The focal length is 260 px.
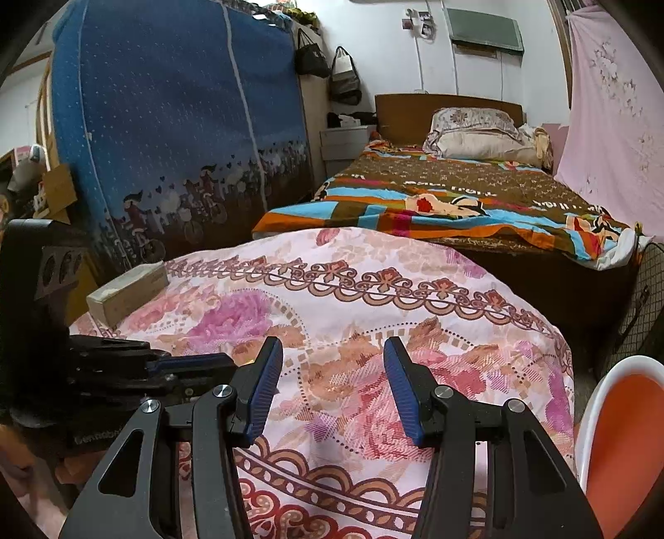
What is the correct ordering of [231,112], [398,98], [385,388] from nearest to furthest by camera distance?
[385,388] → [231,112] → [398,98]

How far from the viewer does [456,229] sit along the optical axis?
1.741ft

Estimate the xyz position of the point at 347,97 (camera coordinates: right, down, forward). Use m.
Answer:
(0.170, -1.707, 1.991)

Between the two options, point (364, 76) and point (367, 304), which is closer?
point (367, 304)

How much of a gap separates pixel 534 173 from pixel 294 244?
167.6cm

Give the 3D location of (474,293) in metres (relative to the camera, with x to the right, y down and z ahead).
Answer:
(0.120, 0.014, 0.186)

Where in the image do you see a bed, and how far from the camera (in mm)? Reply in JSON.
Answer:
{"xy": [448, 199], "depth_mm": 759}

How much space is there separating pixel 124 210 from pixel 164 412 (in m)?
0.846

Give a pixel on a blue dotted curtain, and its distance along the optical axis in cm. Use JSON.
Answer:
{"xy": [174, 104], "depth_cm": 65.0}

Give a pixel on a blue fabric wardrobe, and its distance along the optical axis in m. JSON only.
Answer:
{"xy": [174, 125], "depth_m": 0.683}

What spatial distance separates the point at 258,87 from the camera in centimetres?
104.8

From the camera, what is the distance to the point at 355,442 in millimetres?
114

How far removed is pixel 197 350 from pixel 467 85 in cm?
266.1

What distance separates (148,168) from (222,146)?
0.376m

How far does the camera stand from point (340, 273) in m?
0.226

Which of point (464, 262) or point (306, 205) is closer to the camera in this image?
point (464, 262)

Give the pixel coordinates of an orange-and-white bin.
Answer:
(623, 435)

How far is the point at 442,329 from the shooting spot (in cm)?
16.5

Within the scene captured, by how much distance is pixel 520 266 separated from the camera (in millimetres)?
468

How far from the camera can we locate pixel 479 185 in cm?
91.0

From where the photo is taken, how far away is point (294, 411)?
13.5 cm
